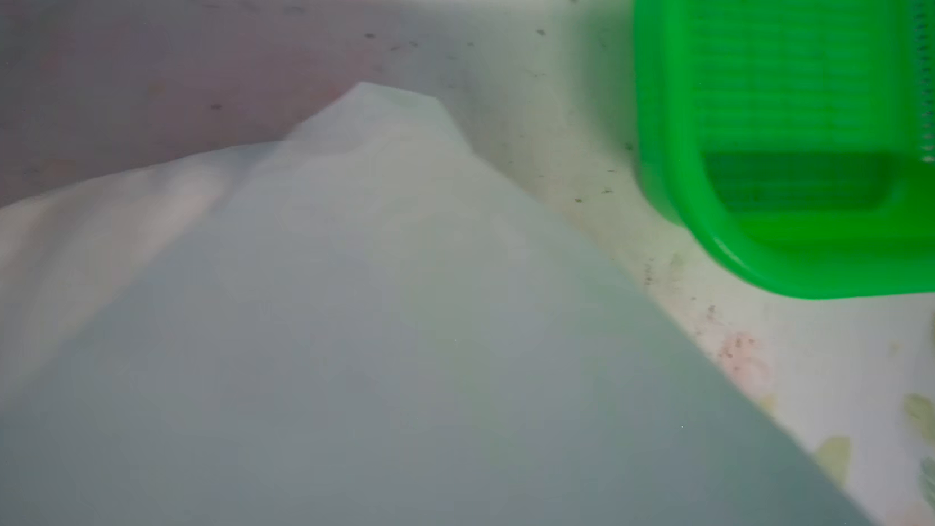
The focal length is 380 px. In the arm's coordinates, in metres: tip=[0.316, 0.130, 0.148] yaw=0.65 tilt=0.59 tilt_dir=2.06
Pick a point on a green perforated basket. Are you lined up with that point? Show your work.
Green perforated basket: at (814, 105)
Going straight down, the gripper lands at: (488, 338)
Gap right in the picture ≈ 0.231 m
Gap up in the picture ≈ 0.145 m
Picture right, in the arm's axes = (cos(yaw), sin(yaw)) = (cos(0.65), sin(0.65)) = (0.796, 0.605)
Picture up, in the arm's axes = (-sin(yaw), cos(yaw)) = (-0.605, 0.796)
Move = gap right × picture right + gap up × picture up = 0.231 × (0.796, 0.605) + 0.145 × (-0.605, 0.796) = (0.096, 0.255) m
Goal = tip + move = (0.316, 0.130) + (0.096, 0.255) = (0.412, 0.385) m
Length of the move = √(0.096² + 0.255²) = 0.272 m
Lined up (within 0.02 m)? 0.272 ≥ 0.02, so no
